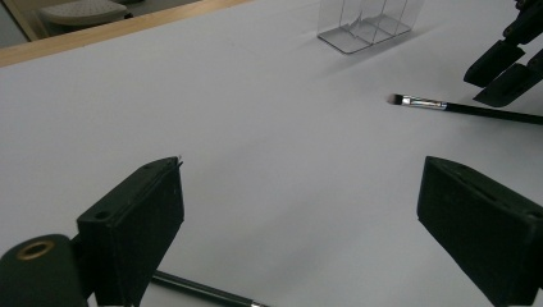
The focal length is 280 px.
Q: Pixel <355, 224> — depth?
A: around 18.8 centimetres
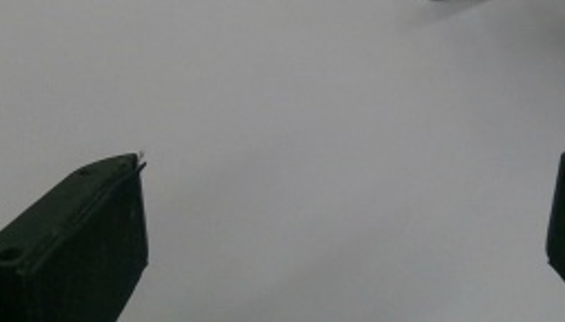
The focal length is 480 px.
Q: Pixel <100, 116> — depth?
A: around 25.2 centimetres
